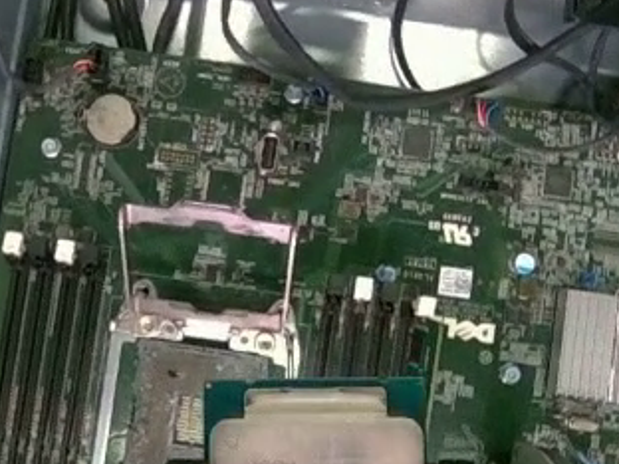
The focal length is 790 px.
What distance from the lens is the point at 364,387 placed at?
0.177m

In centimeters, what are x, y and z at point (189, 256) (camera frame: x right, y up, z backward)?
(-4.8, -1.0, -31.4)

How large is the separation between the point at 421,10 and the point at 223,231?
125mm

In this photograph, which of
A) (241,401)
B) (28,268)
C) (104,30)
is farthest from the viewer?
(104,30)

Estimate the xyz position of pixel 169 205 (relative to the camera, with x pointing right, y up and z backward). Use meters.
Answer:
(-0.056, 0.011, -0.312)

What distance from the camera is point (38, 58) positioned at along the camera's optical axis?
0.313 meters

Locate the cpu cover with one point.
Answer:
(211,221)

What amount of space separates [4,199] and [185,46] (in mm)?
98

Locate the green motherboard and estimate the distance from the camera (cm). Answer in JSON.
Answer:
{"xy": [518, 203], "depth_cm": 31.8}

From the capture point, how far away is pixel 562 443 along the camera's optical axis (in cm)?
31.7

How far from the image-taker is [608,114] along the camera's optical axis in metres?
0.313

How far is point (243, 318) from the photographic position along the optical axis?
1.001ft

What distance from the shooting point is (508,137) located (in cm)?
31.9

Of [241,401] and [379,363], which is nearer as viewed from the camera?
[241,401]

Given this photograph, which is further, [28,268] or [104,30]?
[104,30]

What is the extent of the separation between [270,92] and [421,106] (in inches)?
2.38

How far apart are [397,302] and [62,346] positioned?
0.133 meters

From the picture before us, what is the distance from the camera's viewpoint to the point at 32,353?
31.0cm

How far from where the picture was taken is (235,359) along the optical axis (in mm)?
311
